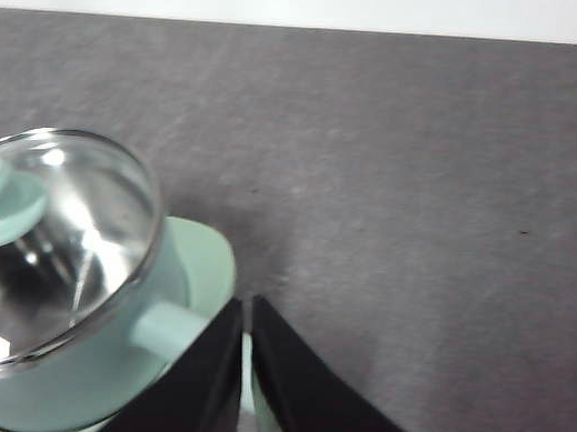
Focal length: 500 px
Measure the gap from the fingertips to the lid. A rough figure will do.
Answer: Approximately 0.22 metres.
